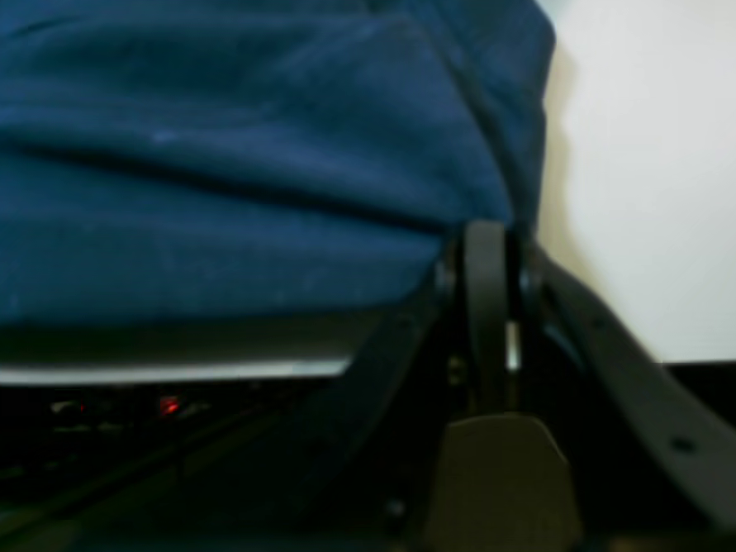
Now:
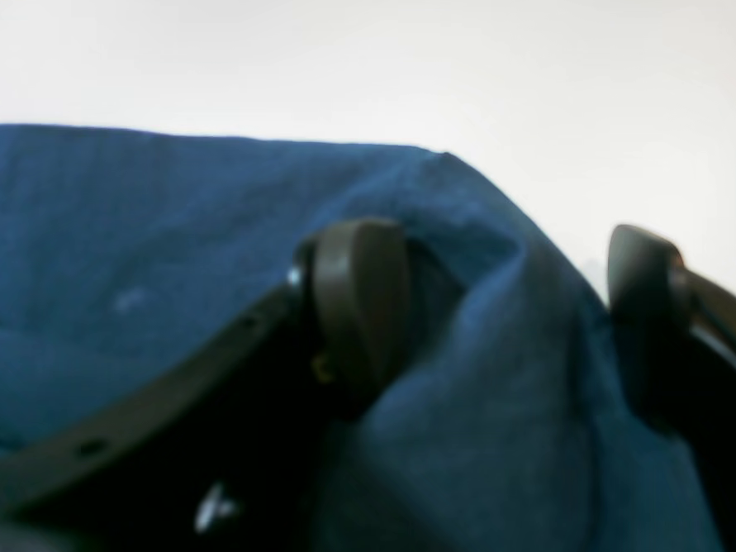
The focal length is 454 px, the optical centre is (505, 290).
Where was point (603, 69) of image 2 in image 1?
out of view
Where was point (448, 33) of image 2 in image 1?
out of view
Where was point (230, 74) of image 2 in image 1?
out of view
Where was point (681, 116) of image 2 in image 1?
out of view
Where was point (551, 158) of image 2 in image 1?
out of view
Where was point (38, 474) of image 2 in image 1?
on the gripper
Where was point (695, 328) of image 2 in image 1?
on the gripper
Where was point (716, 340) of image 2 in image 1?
on the gripper
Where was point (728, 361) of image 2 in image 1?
on the gripper
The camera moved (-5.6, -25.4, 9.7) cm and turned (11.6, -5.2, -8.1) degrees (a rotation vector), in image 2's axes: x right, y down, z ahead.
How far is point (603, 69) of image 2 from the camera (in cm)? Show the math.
Match in image 1: out of view, so can't triangulate
Estimated depth ≈ 12.3 cm
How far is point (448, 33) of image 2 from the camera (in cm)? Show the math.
Match in image 1: out of view, so can't triangulate
Estimated depth ≈ 12.5 cm
